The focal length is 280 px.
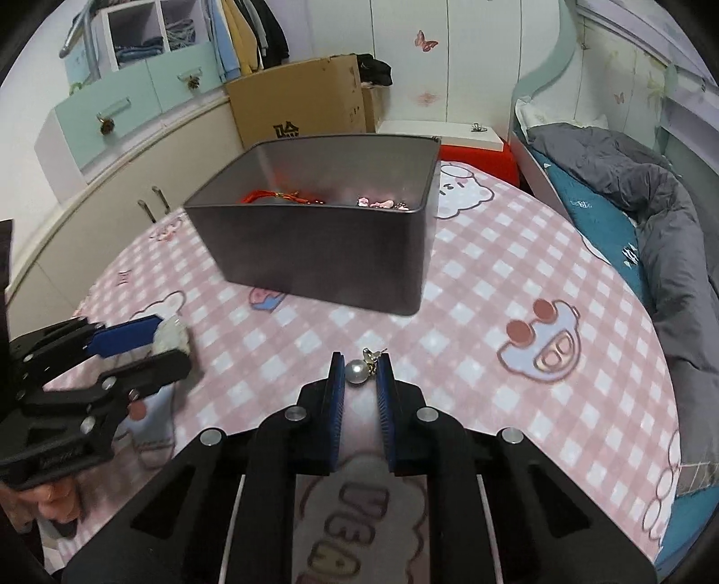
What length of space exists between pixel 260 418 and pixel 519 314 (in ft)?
0.493

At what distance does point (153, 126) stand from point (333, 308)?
98.4cm

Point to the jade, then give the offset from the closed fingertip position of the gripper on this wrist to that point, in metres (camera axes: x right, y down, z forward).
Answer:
(173,337), offset (-0.110, -0.010, 0.007)

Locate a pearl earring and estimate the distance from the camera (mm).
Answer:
[356,372], 127 mm

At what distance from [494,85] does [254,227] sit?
1.610 meters

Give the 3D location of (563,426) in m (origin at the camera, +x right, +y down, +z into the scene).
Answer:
(0.101, 0.066, 0.096)

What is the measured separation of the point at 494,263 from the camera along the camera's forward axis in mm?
166

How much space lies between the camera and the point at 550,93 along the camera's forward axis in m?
0.928

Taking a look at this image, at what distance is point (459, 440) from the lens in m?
0.065

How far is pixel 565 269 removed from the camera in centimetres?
15.7

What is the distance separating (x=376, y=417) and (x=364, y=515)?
47 millimetres

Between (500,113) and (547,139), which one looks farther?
(500,113)

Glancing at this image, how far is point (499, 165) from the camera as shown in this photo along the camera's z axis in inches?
43.24

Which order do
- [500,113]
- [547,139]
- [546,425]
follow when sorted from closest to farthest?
[546,425] → [547,139] → [500,113]

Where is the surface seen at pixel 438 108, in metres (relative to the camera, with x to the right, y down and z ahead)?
(0.442, -1.022, 1.246)

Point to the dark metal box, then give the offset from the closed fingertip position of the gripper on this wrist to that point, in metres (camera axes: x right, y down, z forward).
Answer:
(418,216), offset (0.022, -0.066, -0.027)

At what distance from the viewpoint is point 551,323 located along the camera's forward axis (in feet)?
0.438

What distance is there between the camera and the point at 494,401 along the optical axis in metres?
0.113

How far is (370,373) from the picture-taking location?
0.425 feet

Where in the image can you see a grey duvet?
(629, 180)

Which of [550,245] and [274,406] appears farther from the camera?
[550,245]
